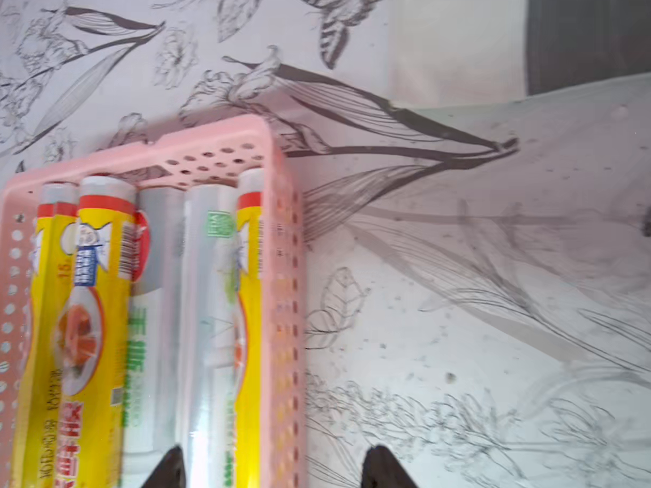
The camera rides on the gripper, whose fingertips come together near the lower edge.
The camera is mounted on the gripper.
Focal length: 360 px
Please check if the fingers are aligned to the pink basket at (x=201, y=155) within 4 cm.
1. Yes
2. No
2
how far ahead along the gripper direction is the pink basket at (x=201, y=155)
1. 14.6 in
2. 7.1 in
2
